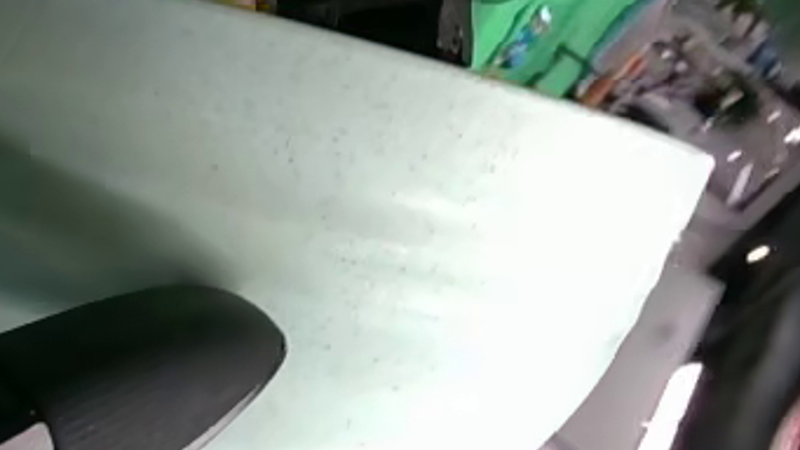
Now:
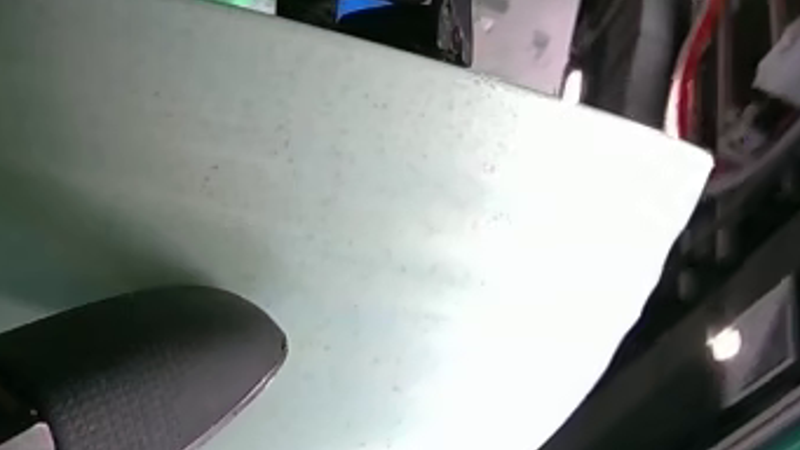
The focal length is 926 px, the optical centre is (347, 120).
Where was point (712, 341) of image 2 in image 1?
out of view
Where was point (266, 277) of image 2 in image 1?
moved
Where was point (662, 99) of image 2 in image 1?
[779, 424]
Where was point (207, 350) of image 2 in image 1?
on the gripper
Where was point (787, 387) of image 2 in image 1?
out of view
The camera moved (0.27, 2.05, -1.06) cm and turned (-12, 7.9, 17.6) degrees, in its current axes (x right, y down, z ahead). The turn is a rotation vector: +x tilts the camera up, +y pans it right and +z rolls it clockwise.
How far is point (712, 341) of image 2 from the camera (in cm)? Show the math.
In image 1: out of view, so can't triangulate
Depth by eye ~ 430.1 cm
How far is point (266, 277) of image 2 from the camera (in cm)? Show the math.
In image 1: it moved, so can't triangulate
Depth by eye ~ 10.9 cm
